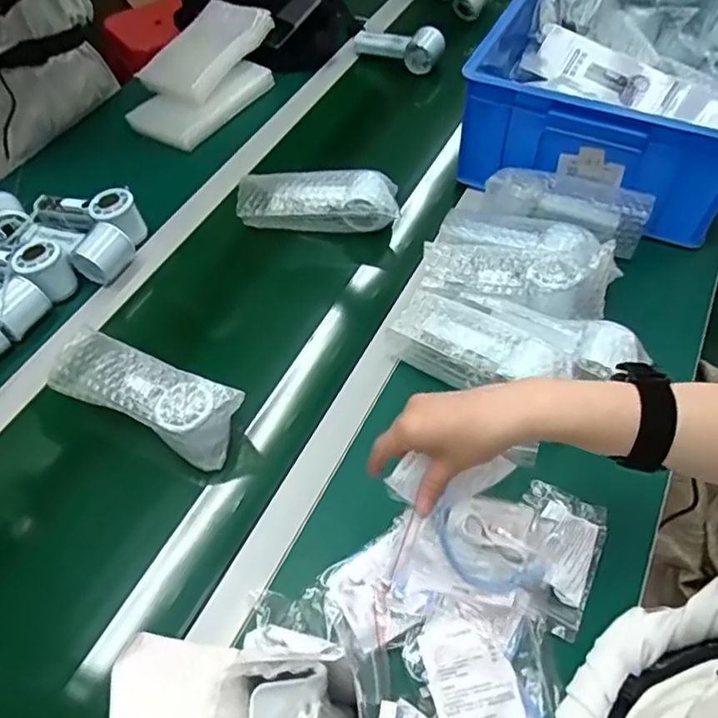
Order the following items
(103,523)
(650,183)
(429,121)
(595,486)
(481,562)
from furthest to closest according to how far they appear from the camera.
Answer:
(429,121), (103,523), (650,183), (595,486), (481,562)

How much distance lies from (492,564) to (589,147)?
51.6cm

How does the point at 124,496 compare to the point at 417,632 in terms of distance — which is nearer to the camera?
the point at 417,632

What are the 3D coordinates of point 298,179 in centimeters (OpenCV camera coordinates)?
(-8.0, -23.7, 79.6)

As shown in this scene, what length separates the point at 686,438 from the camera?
0.40 metres

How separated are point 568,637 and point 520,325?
0.973 feet

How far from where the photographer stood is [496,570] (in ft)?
1.55

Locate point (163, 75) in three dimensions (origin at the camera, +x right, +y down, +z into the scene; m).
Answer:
(-0.305, -0.443, 0.941)

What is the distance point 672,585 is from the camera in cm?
76.5

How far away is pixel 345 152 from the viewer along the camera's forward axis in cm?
118.4

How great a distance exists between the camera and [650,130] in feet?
2.19

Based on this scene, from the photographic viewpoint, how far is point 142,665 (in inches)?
12.32

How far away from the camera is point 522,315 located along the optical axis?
2.101ft

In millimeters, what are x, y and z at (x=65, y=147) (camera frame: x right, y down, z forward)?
(-510, -368, 1047)

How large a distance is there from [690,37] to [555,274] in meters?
0.45

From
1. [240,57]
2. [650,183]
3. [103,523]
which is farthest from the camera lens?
[240,57]

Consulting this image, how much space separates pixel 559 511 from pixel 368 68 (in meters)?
0.83

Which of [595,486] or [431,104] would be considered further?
[431,104]

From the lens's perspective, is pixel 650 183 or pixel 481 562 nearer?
pixel 481 562

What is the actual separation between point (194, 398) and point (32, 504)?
375 millimetres

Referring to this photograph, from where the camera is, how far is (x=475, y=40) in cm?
113.6

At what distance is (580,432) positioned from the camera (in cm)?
39.4

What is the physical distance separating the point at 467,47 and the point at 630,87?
1.368ft
